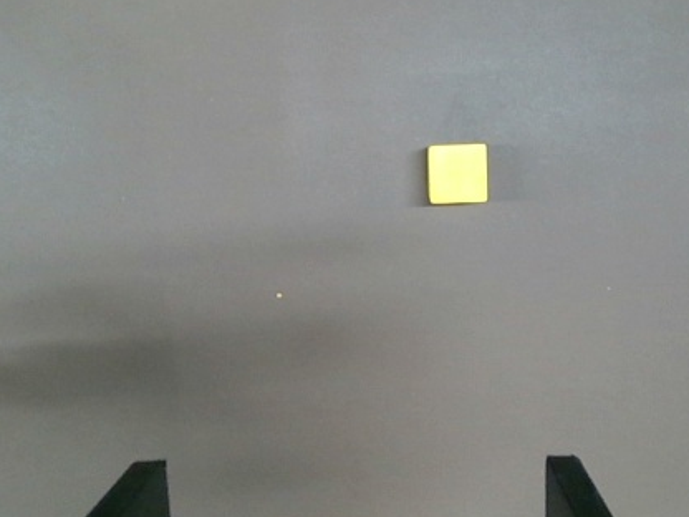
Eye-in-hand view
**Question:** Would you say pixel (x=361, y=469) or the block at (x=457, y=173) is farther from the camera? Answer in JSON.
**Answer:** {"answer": "pixel (x=361, y=469)"}

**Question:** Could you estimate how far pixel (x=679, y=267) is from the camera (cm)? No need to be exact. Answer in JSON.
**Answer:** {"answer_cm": 57}

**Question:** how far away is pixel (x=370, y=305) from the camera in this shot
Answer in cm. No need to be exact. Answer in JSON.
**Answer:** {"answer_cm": 61}

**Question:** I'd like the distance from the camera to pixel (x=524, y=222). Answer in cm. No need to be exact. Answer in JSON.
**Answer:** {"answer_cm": 58}

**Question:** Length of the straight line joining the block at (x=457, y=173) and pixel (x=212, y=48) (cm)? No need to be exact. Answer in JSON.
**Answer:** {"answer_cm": 25}

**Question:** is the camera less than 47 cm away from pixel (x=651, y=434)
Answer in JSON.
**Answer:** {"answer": false}

